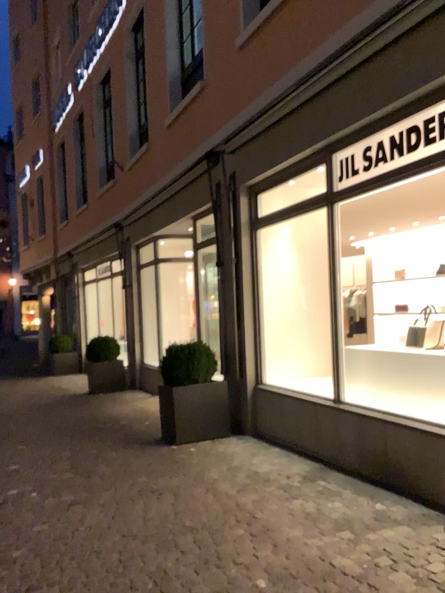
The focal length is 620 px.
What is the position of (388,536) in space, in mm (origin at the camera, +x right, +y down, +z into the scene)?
(906, 1309, 3313)

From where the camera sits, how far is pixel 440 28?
354 cm

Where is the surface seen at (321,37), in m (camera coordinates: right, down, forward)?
(0.76, -1.98, 4.79)

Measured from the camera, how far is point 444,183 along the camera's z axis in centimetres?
424

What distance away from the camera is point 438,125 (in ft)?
12.5

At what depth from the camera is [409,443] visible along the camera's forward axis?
13.4ft

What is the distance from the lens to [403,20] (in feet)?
12.2

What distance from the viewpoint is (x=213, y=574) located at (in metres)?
3.01

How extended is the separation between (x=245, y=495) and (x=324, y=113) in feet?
9.68

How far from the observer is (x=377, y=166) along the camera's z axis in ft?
14.8

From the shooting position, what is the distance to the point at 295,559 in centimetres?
311

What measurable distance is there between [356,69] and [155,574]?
3517mm

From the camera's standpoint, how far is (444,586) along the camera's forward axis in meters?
2.68

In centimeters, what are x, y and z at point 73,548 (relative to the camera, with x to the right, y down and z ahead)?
(-86, 145, 356)
